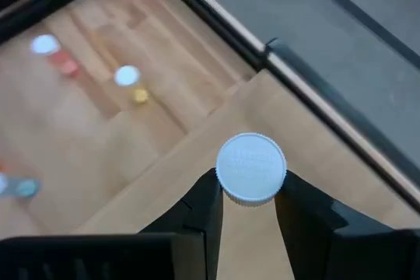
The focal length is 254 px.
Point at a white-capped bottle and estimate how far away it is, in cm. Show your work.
Pixel: (251, 168)
Opposite edges: (238, 135), (265, 202)
Size in the image = √((265 - 238)² + (202 - 135)²) = 72 px
Real size ≈ 2.8 cm
Depth = focal length · real size / size in the image = 254 · 2.8 / 72 = 9.9 cm
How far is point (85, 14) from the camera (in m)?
0.40
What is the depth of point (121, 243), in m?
0.03
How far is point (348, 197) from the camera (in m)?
0.19
